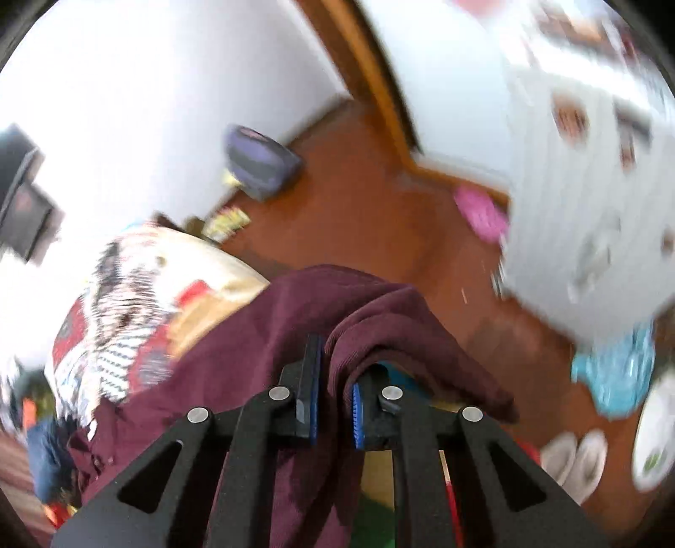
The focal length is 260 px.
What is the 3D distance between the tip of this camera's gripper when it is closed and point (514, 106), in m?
0.369

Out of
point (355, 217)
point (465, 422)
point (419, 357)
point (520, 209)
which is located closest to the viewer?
point (465, 422)

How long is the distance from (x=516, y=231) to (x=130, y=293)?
33.74 inches

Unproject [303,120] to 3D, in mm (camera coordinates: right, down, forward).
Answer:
(-173, -1109, 1575)

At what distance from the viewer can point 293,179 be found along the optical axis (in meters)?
1.345

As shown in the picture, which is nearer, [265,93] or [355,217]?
[355,217]

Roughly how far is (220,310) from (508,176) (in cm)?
83.6

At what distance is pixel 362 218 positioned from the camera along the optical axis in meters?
0.986

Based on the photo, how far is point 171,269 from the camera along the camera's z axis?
53.2cm

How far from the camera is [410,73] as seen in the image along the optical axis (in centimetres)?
56.0

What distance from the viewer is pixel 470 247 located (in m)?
0.716

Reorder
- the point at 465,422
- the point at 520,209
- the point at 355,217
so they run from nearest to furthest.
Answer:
the point at 465,422, the point at 520,209, the point at 355,217

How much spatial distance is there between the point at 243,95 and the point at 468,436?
174.5cm

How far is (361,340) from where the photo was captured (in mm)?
90

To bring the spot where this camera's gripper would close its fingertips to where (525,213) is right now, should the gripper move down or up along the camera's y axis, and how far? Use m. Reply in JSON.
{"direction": "up", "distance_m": 0.151}

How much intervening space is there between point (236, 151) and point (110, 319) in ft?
3.598

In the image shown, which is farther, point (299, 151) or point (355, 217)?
point (299, 151)

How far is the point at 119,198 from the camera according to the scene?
106.5cm

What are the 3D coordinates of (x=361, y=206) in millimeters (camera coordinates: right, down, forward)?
(130, -293, 1015)

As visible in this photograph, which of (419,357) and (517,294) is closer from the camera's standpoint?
(419,357)

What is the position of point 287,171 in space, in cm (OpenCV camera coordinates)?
(-21.9, -58.0, 130.9)

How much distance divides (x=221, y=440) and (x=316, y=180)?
1.300 metres

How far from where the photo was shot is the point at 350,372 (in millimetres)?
87

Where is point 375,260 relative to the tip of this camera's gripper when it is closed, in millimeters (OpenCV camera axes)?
(156, -102, 740)

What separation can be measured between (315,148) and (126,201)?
1.168 metres

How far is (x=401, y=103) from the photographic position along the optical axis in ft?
2.300

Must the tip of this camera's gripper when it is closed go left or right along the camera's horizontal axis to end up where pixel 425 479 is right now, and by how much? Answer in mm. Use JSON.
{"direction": "right", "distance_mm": 20}
